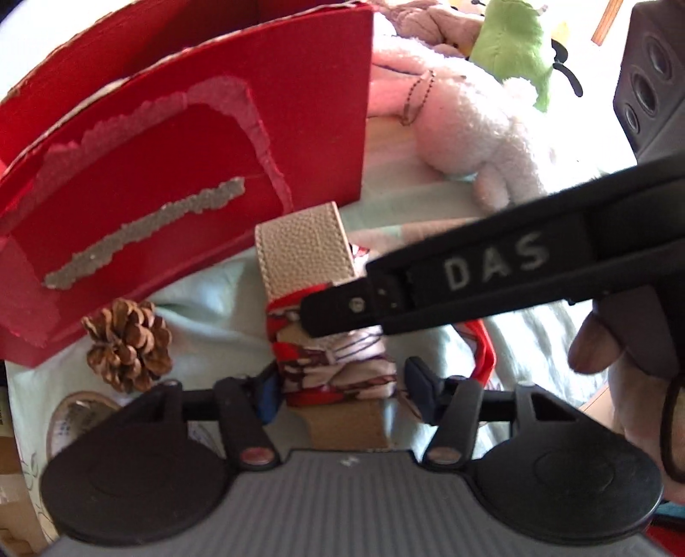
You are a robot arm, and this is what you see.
**How much distance separates the camera from the green plush at <514, 43>?**
16.8 centimetres

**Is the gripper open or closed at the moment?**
The gripper is open, with its two fingers apart.

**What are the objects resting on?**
A pale, wrinkled cloth

**From this vantage point, how far off is the red cardboard box at <193, 142>?**
10.8 centimetres

**Let me know the depth of the red-and-white patterned scarf at <338, 369>.**
11.8 centimetres

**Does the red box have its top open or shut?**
Open

**What's the depth of the pine cone at <129, 343> in this frame?**
13.7 centimetres

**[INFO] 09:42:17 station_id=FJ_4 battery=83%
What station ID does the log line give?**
FJ_4

